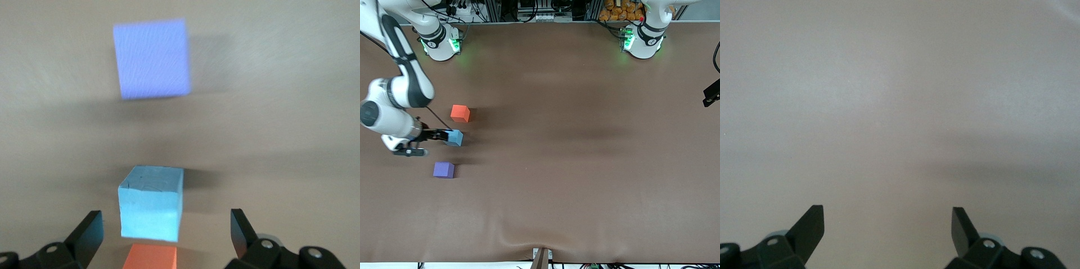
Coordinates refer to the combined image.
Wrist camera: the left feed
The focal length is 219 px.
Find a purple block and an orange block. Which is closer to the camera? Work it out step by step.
Purple block: at (151, 58), depth ~ 17.9 cm
Orange block: at (149, 258), depth ~ 28.7 cm
Depths: 17.9 < 28.7
Answer: purple block
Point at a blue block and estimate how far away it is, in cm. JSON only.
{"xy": [151, 205], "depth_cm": 21.0}
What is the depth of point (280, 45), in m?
0.223
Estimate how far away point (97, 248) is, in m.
0.139
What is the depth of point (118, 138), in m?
0.268
